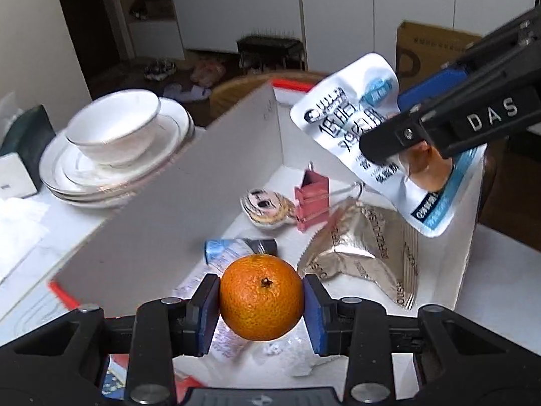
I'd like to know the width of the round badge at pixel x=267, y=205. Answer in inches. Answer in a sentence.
The round badge at pixel x=267, y=205 is roughly 1.9 inches across.

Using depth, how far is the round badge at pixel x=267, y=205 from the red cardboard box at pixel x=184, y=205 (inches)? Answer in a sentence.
The estimated distance from the red cardboard box at pixel x=184, y=205 to the round badge at pixel x=267, y=205 is 3.1 inches.

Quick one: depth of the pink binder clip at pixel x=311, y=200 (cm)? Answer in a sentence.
The distance from the camera to the pink binder clip at pixel x=311, y=200 is 33.6 centimeters.

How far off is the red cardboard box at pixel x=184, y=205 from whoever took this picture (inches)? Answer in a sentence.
The estimated depth of the red cardboard box at pixel x=184, y=205 from the camera is 11.9 inches.

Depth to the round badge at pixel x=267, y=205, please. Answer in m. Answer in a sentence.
In this image, the depth of the round badge at pixel x=267, y=205 is roughly 0.341 meters.

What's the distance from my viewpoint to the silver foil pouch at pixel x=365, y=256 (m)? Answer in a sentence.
From where the picture was taken, the silver foil pouch at pixel x=365, y=256 is about 0.285 meters away.

